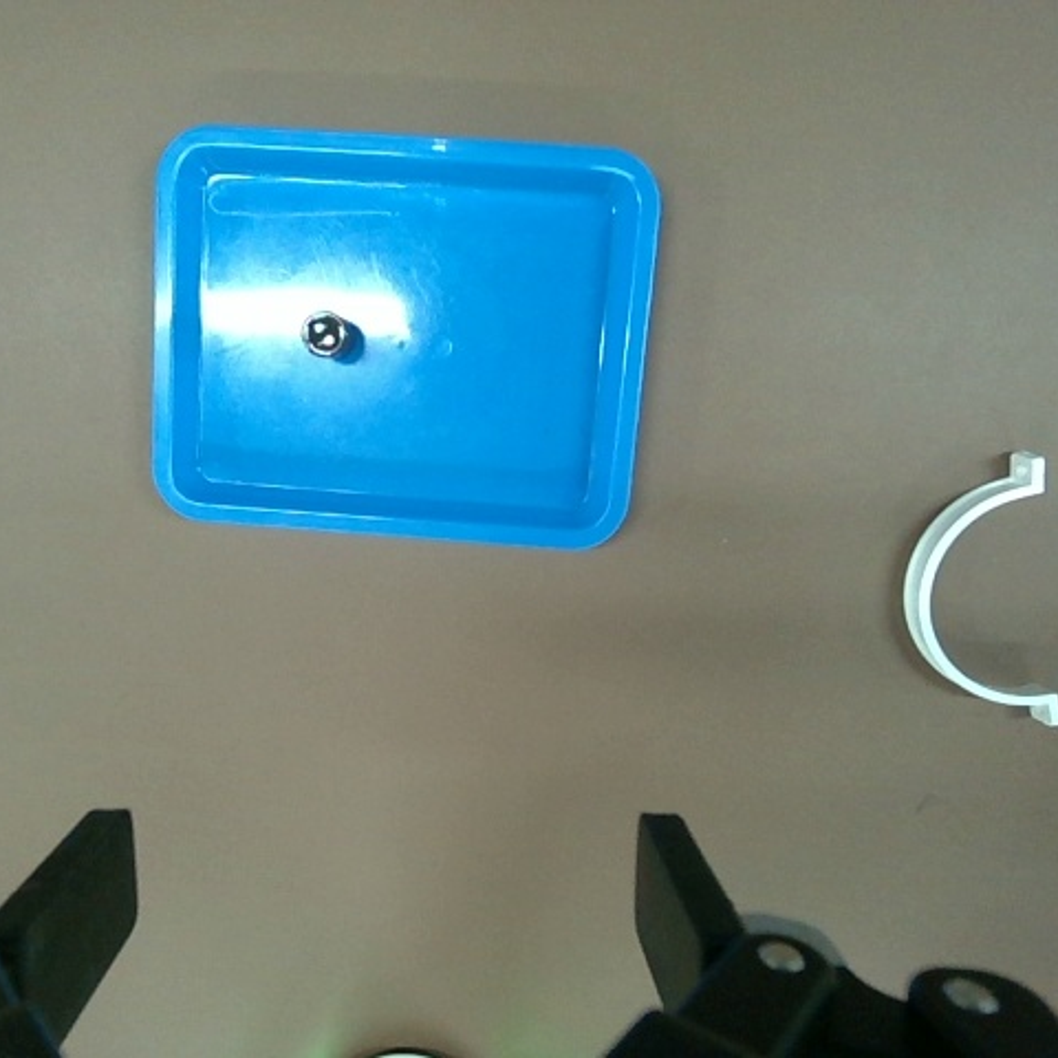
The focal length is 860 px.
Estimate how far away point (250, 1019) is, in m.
0.70
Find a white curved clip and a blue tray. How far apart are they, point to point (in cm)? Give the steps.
White curved clip: at (1028, 468), depth ≈ 57.6 cm
Blue tray: at (400, 320), depth ≈ 59.8 cm
Gap in the image plane ≈ 44.1 cm
Depth gap = 59.8 − 57.6 = 2.2 cm
Total distance = √(gap in the image plane² + depth gap²) = √(44.1² + 2.2²) = 44.2 cm
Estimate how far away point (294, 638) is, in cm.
64.3
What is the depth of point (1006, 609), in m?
0.61
